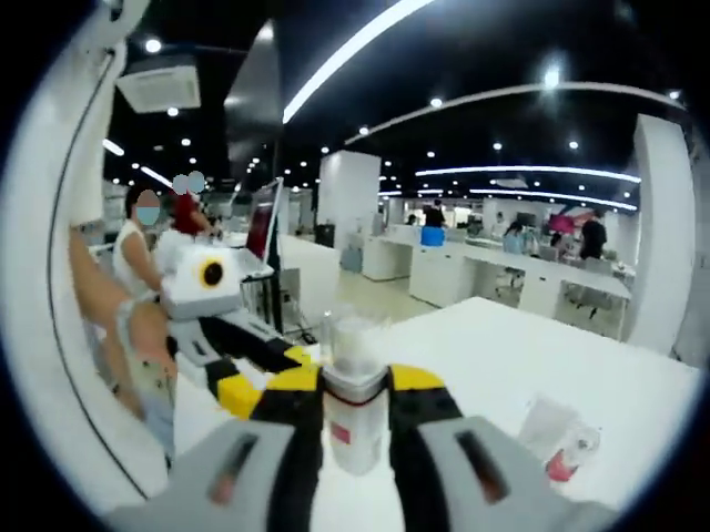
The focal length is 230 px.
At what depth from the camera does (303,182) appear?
211.82 inches

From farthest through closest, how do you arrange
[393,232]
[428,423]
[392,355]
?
[393,232], [392,355], [428,423]

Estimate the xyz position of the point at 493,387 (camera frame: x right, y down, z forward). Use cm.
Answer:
(30.0, 27.1, 39.5)

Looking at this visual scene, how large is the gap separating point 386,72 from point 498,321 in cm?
275.4

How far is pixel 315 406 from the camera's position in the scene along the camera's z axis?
80 millimetres

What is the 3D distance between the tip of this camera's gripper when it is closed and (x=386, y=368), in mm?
22

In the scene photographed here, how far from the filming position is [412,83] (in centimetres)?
215.9

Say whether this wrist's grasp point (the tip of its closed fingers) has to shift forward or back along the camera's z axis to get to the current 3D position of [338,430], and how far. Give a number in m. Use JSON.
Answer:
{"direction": "back", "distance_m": 0.020}

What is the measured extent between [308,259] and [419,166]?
462.7 centimetres

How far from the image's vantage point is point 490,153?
149.97 inches

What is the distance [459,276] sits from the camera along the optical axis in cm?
254.3

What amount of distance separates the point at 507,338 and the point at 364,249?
3.580 m

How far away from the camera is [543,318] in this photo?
0.719 meters

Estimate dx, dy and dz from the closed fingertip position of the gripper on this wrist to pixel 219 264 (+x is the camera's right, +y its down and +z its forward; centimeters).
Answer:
(-13.8, -5.5, 6.0)

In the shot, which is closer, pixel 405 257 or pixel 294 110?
pixel 294 110

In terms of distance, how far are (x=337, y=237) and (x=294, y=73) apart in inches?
127.92

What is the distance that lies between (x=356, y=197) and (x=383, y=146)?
1.328 metres

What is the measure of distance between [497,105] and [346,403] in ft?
11.601

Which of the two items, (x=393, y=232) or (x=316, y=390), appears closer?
(x=316, y=390)

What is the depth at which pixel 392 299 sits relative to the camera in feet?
10.095

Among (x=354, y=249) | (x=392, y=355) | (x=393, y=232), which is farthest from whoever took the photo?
(x=354, y=249)

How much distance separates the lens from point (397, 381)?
0.095 metres

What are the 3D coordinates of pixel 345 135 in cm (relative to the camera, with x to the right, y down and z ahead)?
(-22.0, -254.8, 411.2)

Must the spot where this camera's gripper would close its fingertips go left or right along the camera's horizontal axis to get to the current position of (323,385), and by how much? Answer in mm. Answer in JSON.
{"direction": "left", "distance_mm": 28}

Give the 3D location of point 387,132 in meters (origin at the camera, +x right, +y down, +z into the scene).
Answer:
(0.584, -2.481, 3.852)

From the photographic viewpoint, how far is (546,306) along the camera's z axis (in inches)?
62.74

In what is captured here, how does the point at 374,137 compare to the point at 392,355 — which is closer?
the point at 392,355
